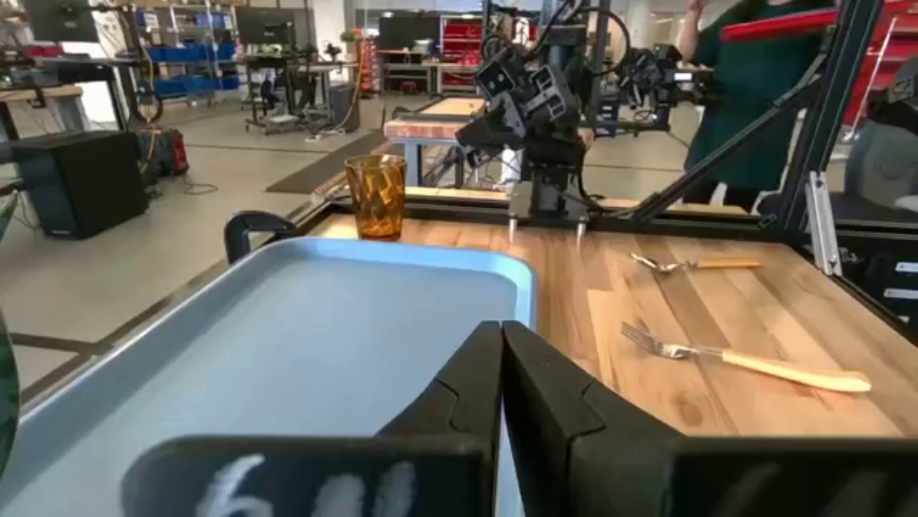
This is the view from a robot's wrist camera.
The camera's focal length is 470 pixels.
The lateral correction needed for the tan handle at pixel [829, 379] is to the right.
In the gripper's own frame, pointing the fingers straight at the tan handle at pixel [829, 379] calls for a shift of 0.304 m to the right and 0.174 m down.
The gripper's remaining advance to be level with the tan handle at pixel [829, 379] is 0.241 m.
